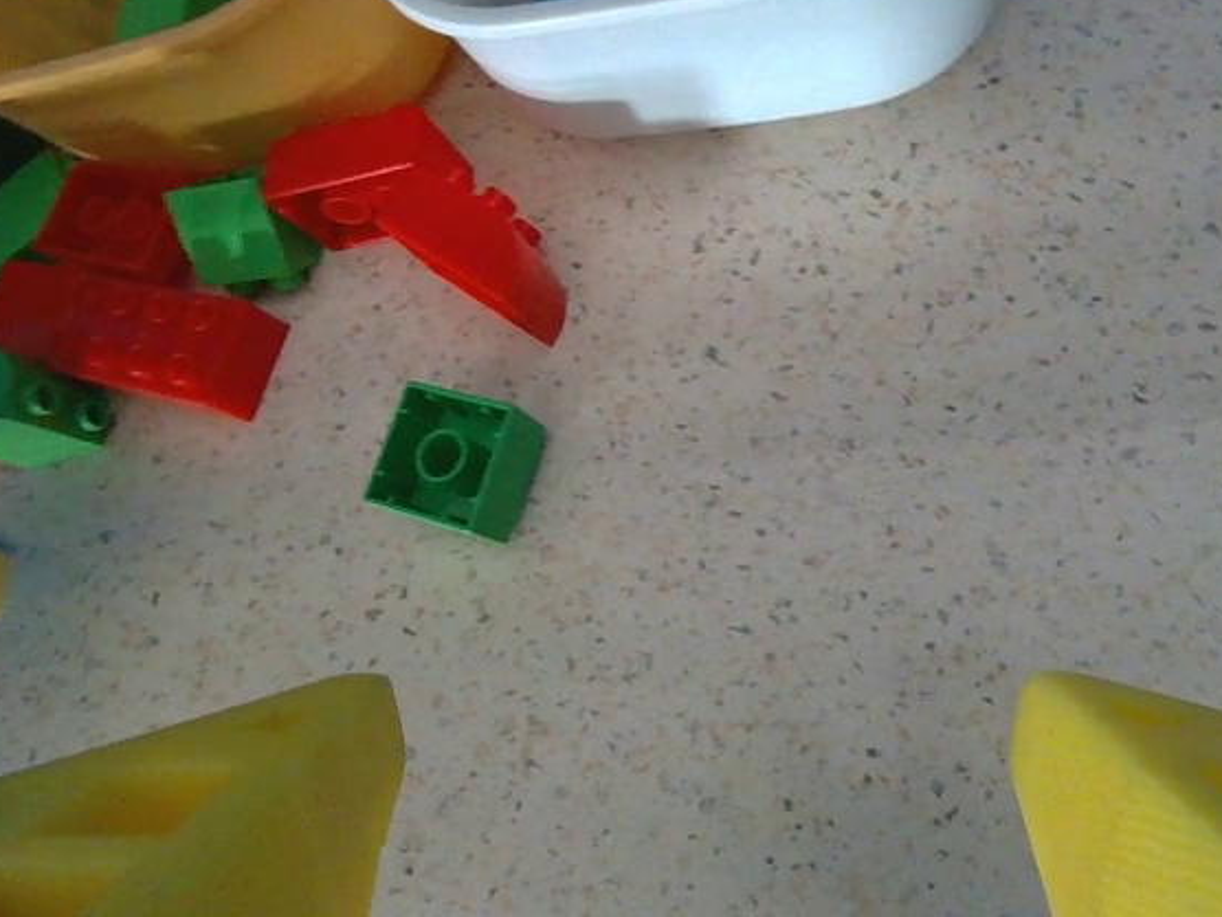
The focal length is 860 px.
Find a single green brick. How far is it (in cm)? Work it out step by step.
Pixel: (451, 458)
Edges: (387, 435), (530, 483)
Size in the image = sqrt((530 - 387)^2 + (483 - 435)^2) = 151 px
Real size ≈ 3.7 cm
Distance = focal length * real size / size in the image = 860 * 3.7 / 151 = 21.1 cm
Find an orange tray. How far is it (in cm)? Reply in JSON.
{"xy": [207, 82], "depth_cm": 22.3}
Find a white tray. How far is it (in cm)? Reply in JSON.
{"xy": [711, 47], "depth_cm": 19.2}
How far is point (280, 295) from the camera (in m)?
0.264
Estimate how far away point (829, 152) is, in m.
0.229
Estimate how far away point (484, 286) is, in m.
0.207
